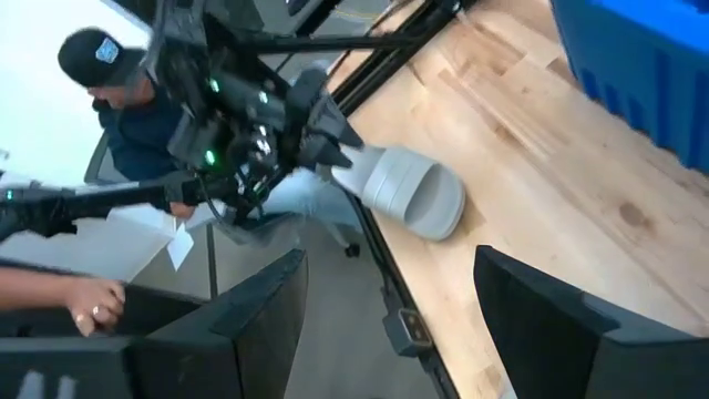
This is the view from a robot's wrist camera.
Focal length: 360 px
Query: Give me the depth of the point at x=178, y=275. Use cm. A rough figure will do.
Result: Roughly 270 cm from the viewpoint.
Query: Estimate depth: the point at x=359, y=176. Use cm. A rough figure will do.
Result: Estimated at 55 cm.
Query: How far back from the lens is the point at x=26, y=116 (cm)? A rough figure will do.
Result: I'd estimate 222 cm.
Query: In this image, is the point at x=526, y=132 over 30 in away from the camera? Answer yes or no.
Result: no
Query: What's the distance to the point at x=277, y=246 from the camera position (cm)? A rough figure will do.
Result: Roughly 209 cm from the viewpoint.
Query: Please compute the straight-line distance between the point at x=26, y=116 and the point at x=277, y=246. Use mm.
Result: The distance is about 1784 mm.
